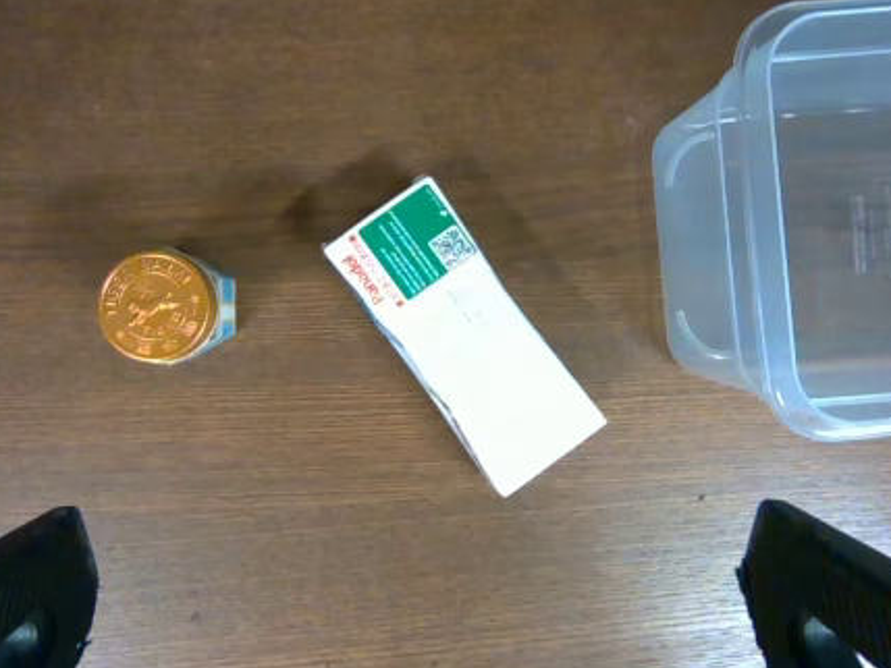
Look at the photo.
Q1. Where is the small gold-lidded jar left-right relative to the gripper fingers, and how far? Answer in centimeters.
A1. Left by 8.9 centimetres.

Q2. How far does the hand need to go straight ahead to be even with the small gold-lidded jar? Answer in centimeters.
A2. Roughly 13.9 centimetres.

